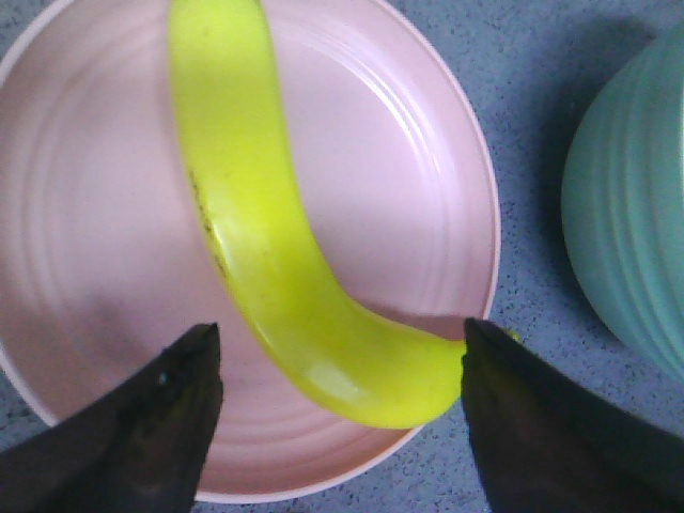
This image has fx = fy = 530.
L/R offset from the gripper to the pink plate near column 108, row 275 (inches; use signs: + is right): -3
